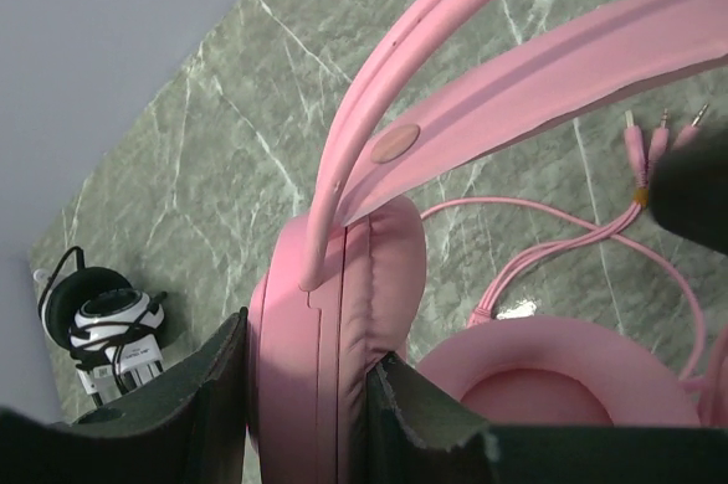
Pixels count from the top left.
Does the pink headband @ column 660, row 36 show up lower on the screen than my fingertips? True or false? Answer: False.
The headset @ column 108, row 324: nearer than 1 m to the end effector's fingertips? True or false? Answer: True.
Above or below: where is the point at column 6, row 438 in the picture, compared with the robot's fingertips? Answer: Below.
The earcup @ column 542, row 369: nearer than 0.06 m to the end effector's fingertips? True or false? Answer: False.
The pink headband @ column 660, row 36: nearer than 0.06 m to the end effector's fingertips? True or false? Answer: False.
